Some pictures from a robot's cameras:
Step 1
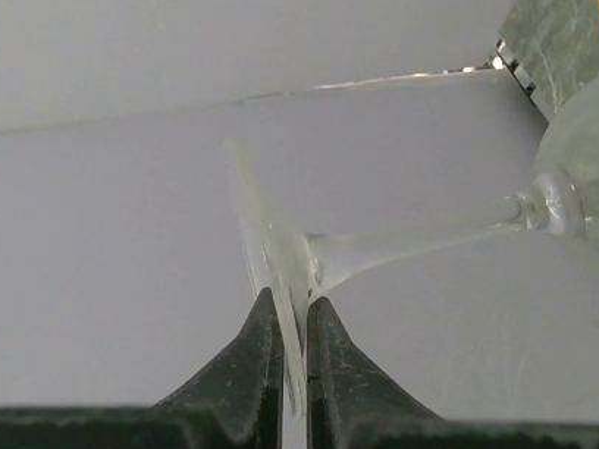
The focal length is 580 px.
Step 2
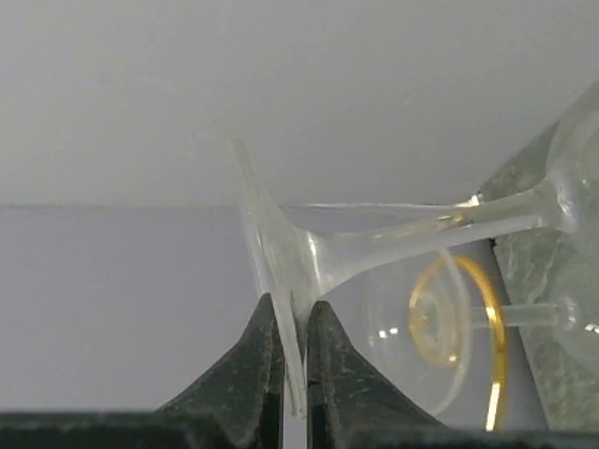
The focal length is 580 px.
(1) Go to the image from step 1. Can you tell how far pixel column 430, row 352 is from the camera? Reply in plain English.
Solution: The picture puts pixel column 430, row 352 at a depth of 37.0 centimetres.
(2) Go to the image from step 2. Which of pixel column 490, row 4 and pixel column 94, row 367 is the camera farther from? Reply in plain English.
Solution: Comparing how far pixel column 490, row 4 and pixel column 94, row 367 are from the camera, the farther is pixel column 94, row 367.
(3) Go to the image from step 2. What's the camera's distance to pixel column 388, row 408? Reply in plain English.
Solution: Seen from the camera, pixel column 388, row 408 lies at a depth of 7.9 centimetres.
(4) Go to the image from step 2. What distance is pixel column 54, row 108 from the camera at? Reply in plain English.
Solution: Measured from the camera, pixel column 54, row 108 is 36.8 centimetres away.
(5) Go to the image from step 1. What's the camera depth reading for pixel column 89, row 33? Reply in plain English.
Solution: In camera coordinates, pixel column 89, row 33 has a depth of 36.9 centimetres.
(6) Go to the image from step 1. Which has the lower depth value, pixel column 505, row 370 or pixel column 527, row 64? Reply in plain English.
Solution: Out of pixel column 505, row 370 and pixel column 527, row 64, closest to the camera is pixel column 505, row 370.
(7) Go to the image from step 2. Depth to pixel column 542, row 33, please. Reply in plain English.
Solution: The camera sees pixel column 542, row 33 at a depth of 39.0 centimetres.
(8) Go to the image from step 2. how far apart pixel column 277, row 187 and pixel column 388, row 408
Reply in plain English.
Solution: Taking depth into account, pixel column 277, row 187 and pixel column 388, row 408 are 43.4 centimetres apart.
